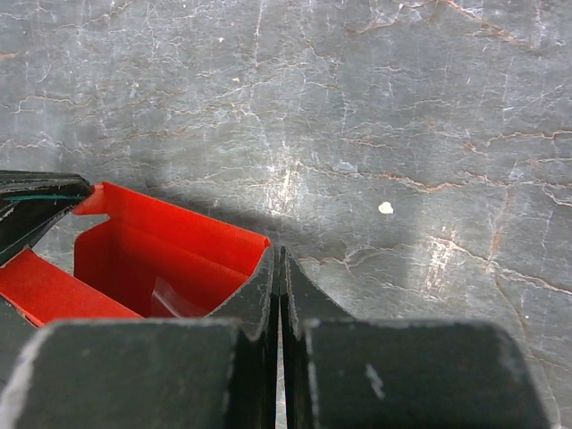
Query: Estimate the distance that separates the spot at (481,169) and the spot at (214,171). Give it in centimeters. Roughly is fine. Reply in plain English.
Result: Best guess: 14 centimetres.
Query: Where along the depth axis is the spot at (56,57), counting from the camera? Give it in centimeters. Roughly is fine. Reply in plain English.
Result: 24 centimetres.
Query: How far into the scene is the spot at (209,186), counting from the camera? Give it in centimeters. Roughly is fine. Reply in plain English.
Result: Its depth is about 21 centimetres.
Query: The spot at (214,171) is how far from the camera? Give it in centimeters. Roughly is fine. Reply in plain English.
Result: It's about 21 centimetres away.
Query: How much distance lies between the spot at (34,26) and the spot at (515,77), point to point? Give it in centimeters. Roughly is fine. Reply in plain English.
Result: 31 centimetres or so.
